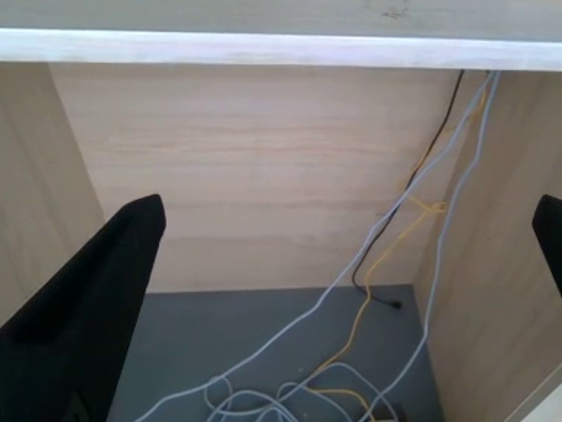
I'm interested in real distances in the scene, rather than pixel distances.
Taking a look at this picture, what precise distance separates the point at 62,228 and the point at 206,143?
0.289 metres

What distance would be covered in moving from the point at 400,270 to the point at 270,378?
16.48 inches

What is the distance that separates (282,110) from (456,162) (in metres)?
0.363

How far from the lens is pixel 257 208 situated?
41.49 inches

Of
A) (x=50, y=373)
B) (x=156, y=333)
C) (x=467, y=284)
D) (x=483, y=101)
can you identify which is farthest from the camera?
(x=156, y=333)

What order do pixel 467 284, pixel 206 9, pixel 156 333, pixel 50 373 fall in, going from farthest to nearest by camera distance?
1. pixel 156 333
2. pixel 467 284
3. pixel 206 9
4. pixel 50 373

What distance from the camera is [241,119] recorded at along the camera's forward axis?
0.893 m

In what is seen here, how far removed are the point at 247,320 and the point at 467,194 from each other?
0.606 metres

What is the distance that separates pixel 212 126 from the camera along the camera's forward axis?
905mm

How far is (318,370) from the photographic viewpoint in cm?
111.7

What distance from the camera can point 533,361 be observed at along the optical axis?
2.292 feet

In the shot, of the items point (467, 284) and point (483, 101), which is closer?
point (483, 101)

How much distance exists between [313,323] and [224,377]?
247 millimetres

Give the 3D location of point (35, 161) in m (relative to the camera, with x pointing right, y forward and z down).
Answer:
(-0.367, 0.766, -0.074)

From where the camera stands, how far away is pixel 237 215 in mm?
1071

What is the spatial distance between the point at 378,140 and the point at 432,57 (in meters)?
0.682

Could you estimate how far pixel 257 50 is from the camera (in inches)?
10.01

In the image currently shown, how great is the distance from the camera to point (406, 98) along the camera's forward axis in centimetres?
86.4

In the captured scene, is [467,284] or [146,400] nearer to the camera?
[467,284]

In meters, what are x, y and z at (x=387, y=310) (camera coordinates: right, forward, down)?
(0.275, 1.210, 0.254)

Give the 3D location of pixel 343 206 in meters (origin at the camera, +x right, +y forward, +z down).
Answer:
(0.141, 1.057, -0.008)

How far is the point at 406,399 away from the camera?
3.516 ft

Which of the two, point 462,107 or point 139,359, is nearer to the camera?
point 462,107
